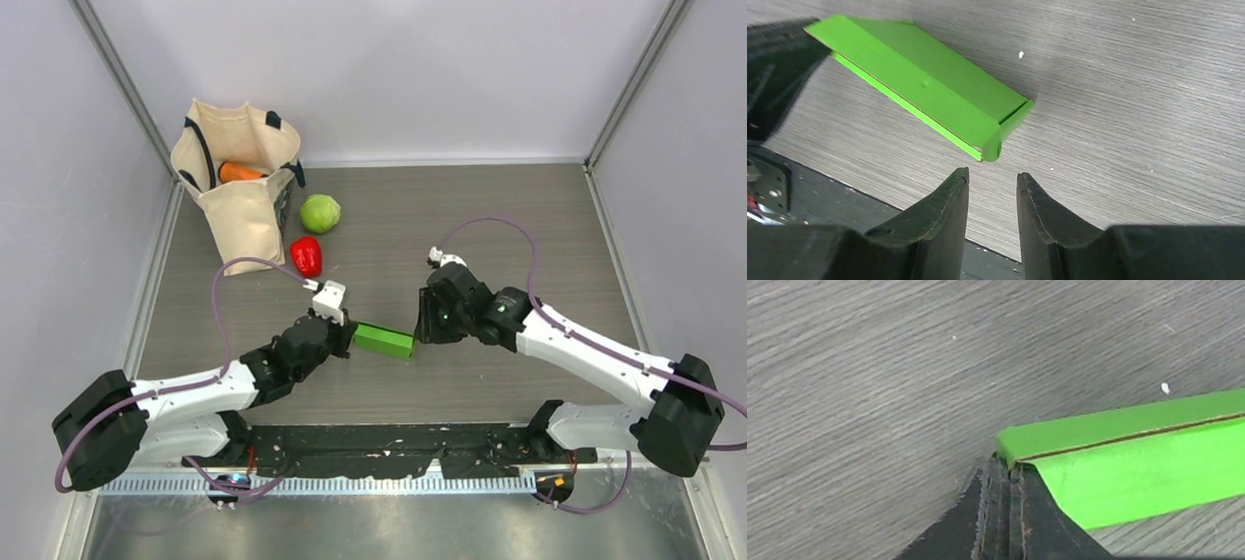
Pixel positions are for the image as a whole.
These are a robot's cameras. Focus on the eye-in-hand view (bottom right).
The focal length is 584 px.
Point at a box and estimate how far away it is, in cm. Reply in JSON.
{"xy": [1213, 451], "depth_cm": 16.6}
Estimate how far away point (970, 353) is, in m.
0.246
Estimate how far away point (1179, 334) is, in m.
0.268
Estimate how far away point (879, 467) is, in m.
0.225
